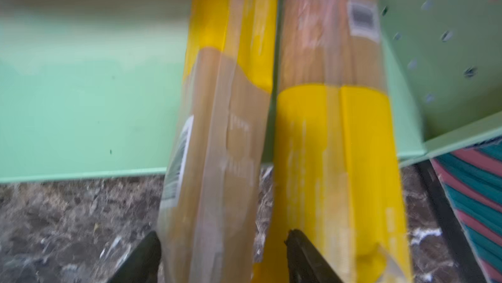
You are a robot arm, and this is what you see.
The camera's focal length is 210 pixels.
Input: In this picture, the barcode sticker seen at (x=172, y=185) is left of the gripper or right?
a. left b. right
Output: a
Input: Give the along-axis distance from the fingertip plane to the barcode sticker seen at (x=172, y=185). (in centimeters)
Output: 1.1cm
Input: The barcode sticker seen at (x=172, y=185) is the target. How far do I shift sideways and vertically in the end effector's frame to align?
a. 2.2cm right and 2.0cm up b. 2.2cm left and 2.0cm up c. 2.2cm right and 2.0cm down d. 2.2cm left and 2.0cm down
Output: b
